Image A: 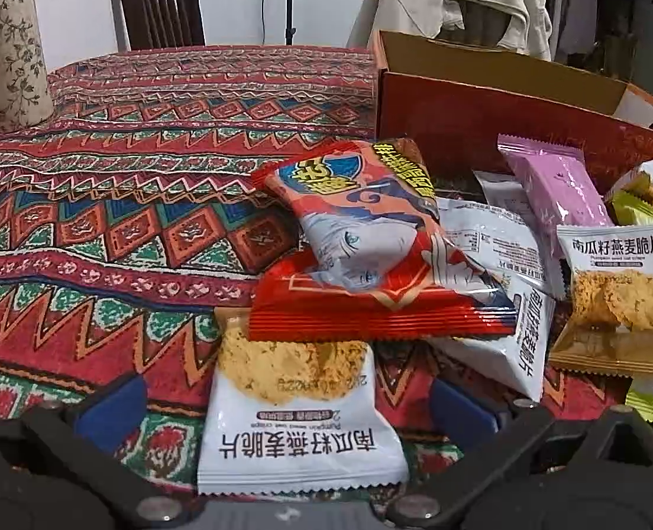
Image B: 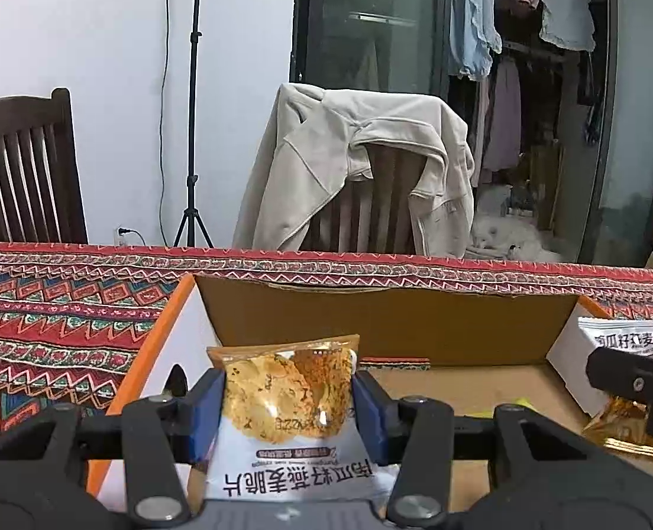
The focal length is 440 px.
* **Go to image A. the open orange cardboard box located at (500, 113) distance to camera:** 25.9cm
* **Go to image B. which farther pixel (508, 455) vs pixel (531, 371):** Pixel (531, 371)
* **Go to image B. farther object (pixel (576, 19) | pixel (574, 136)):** Pixel (574, 136)
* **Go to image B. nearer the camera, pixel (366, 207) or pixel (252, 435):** Pixel (252, 435)
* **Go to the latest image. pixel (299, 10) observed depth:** 161.1cm
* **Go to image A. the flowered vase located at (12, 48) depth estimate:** 31.4cm
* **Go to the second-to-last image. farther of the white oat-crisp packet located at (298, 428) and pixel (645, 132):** Pixel (645, 132)
